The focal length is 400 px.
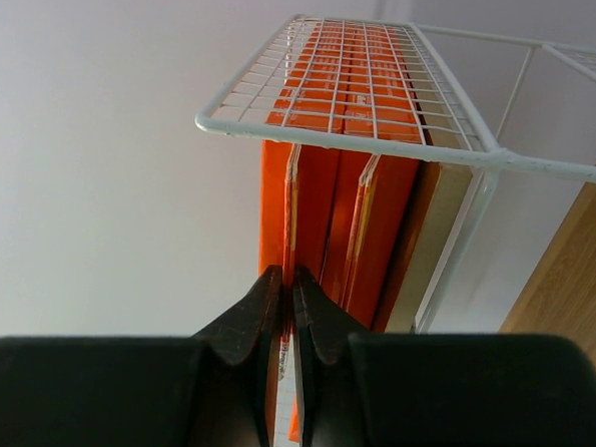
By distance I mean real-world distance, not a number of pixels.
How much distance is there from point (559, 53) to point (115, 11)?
304mm

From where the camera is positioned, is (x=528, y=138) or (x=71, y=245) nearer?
(x=528, y=138)

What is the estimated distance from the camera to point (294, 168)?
4.69 inches

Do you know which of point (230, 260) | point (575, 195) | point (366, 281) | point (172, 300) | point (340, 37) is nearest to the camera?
point (366, 281)

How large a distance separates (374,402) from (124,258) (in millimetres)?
446

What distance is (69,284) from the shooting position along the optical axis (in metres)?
0.462

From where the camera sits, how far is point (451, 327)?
435 mm

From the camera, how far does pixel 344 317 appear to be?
9.3cm

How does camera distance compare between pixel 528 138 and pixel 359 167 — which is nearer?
pixel 359 167

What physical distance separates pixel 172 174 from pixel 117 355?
1.157ft

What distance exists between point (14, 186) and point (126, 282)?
151 millimetres

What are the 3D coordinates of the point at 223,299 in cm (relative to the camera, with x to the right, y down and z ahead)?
(-8.5, 8.6, 45.1)

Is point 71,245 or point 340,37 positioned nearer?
point 340,37

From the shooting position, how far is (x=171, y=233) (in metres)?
0.404

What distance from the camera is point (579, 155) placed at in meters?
0.307

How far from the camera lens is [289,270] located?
0.135m

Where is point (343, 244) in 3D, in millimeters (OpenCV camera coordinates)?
(16, 7, 138)

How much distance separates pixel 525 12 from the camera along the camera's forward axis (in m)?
0.268

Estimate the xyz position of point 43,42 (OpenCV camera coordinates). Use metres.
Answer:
(-0.205, -0.146, 0.308)

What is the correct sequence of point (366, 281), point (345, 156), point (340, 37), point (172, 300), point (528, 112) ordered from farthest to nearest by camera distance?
1. point (172, 300)
2. point (528, 112)
3. point (340, 37)
4. point (366, 281)
5. point (345, 156)

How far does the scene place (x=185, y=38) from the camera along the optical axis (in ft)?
0.976

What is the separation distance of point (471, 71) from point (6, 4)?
35.9cm

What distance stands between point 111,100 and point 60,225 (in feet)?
0.537
